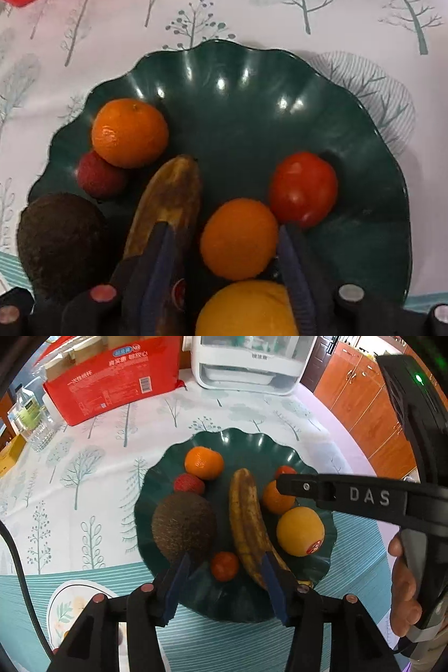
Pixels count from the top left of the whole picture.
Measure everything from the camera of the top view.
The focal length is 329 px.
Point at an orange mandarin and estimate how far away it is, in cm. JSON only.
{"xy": [239, 246], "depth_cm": 13.9}
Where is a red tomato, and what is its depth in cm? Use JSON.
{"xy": [303, 189], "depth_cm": 14.9}
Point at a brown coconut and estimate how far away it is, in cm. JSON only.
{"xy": [58, 243], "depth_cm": 15.5}
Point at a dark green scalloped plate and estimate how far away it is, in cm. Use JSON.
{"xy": [241, 81], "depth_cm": 19.1}
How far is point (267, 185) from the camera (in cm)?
17.6
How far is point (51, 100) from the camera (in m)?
0.277
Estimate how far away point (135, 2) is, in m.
0.283
